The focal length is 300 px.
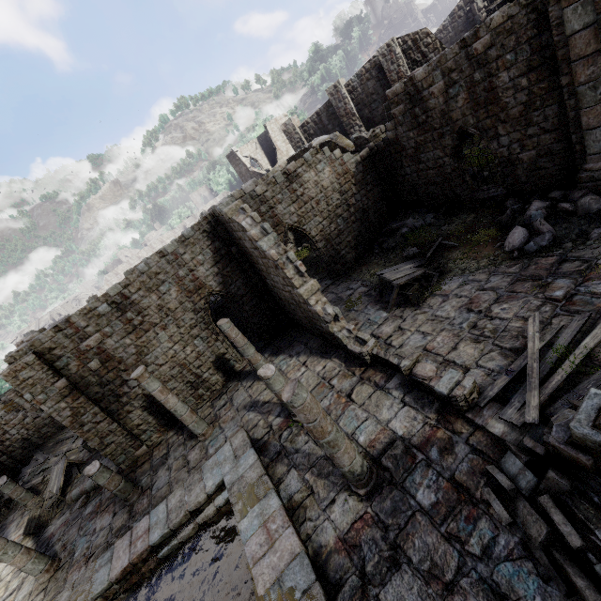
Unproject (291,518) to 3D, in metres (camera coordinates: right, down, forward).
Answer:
(-0.22, 5.35, 7.37)

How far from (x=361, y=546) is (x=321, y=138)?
70.4 feet

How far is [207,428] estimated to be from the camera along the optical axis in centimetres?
1233

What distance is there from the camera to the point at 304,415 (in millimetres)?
6020

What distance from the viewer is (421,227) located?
1537 centimetres

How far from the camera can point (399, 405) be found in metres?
8.37

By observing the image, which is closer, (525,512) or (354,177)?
(525,512)

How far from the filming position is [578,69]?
8.43 meters

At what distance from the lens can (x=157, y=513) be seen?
9.88 meters

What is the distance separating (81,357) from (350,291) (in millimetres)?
12467

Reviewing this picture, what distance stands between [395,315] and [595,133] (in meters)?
8.10

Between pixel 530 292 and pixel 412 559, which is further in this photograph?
pixel 530 292

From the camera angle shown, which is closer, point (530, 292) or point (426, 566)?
point (426, 566)

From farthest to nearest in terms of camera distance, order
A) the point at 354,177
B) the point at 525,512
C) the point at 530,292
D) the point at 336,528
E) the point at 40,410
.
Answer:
1. the point at 40,410
2. the point at 354,177
3. the point at 530,292
4. the point at 336,528
5. the point at 525,512

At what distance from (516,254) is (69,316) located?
17199 millimetres

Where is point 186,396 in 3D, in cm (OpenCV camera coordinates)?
(-561, 473, 1477)

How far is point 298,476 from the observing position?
8.37 meters

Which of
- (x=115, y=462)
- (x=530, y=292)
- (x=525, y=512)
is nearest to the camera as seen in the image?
(x=525, y=512)

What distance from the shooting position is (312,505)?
745cm

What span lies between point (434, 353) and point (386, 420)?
2.58 meters

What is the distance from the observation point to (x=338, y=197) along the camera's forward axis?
656 inches

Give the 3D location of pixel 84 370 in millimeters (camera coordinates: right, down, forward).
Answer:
(-9167, 2976, 12781)

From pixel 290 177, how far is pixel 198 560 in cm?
1542
